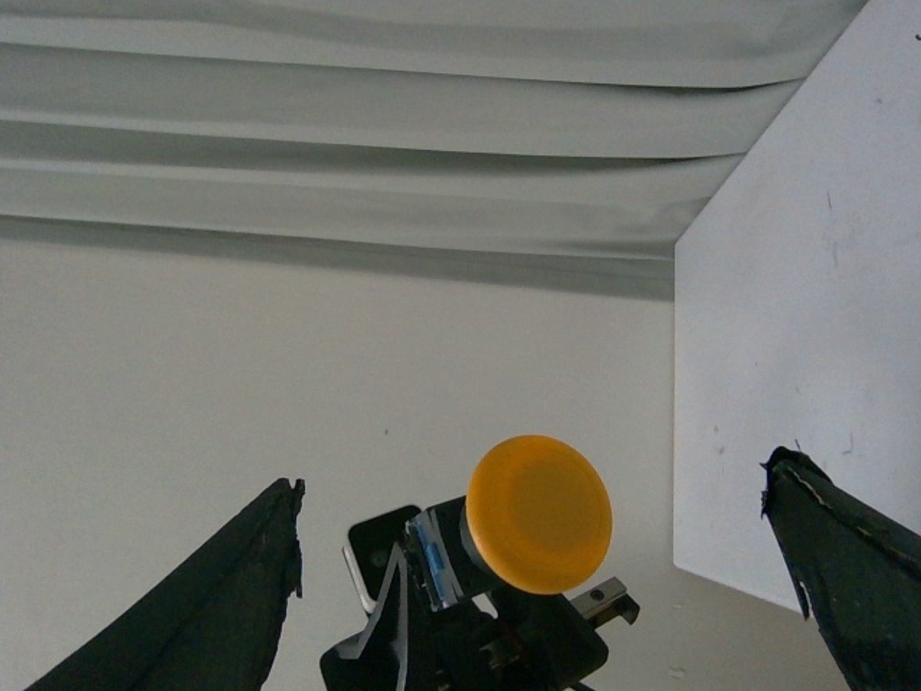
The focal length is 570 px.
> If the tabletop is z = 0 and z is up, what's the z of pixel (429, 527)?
It's 12.1 inches up.
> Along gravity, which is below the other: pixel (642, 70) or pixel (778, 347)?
Pixel (778, 347) is lower.
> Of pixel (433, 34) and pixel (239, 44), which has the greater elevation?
It's pixel (239, 44).
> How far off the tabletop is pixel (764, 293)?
Its height is 0.0 inches.
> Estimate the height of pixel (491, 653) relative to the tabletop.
Its height is 11.2 inches.
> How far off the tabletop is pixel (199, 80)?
Its height is 22.5 inches.
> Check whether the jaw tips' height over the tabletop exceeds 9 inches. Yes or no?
Yes.
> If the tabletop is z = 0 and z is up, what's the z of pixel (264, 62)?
Its height is 19.8 inches.
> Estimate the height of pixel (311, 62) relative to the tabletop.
It's 17.9 inches up.
